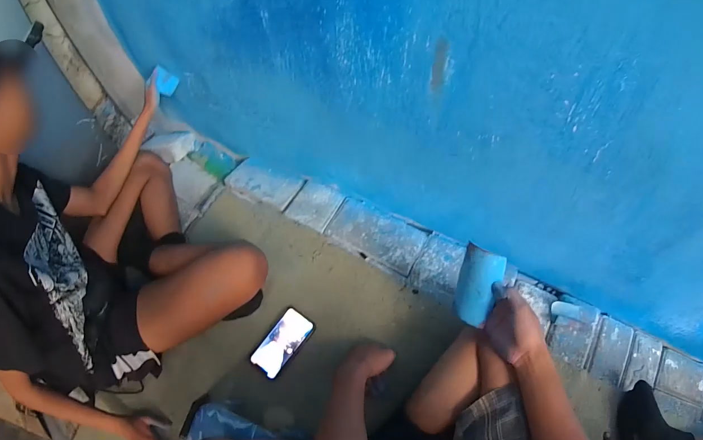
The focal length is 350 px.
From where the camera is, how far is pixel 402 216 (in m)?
0.77

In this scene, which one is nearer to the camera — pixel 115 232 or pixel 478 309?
pixel 478 309

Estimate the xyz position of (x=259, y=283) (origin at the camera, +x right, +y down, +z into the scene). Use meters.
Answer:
(-0.160, 0.108, 0.579)

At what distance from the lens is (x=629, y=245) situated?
16.56 inches

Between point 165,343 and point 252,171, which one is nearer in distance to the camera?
point 165,343

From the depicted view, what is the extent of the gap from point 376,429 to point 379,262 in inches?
13.46

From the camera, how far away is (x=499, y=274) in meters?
0.47

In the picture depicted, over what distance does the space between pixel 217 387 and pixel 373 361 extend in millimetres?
335

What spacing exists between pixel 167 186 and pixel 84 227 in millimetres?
273

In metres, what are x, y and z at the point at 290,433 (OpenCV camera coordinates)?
(-0.103, 0.339, 0.471)

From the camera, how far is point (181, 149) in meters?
1.01

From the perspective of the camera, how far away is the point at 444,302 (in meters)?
0.66

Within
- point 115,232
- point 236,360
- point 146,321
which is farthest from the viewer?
point 115,232

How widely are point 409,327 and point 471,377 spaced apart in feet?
0.59

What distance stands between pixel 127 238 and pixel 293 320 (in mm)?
499

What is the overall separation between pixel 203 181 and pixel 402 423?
835 millimetres

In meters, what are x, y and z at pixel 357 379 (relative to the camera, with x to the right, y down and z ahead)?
(0.007, 0.249, 0.502)

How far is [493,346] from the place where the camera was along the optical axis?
45.9 centimetres

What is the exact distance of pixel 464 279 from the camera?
0.49 metres

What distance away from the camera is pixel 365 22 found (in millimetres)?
409

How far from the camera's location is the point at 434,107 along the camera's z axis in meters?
0.47

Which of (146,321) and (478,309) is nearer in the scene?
(478,309)

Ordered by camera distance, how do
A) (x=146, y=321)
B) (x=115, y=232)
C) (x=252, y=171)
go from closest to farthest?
1. (x=146, y=321)
2. (x=115, y=232)
3. (x=252, y=171)
